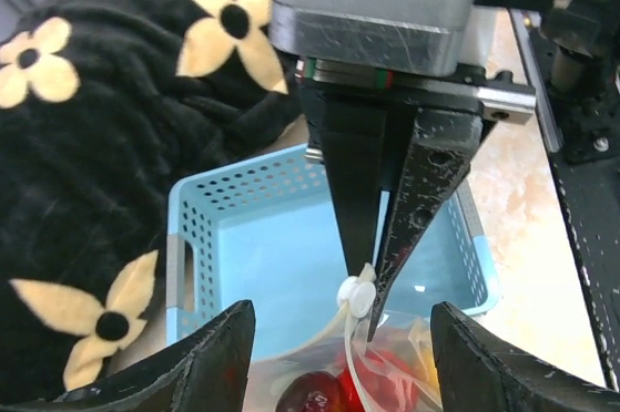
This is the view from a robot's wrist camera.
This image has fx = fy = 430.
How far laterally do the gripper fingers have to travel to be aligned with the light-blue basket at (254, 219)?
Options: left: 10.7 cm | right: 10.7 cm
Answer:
left: 10.7 cm
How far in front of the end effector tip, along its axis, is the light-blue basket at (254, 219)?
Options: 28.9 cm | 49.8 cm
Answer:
28.9 cm
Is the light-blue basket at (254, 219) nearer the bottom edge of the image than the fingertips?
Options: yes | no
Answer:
no
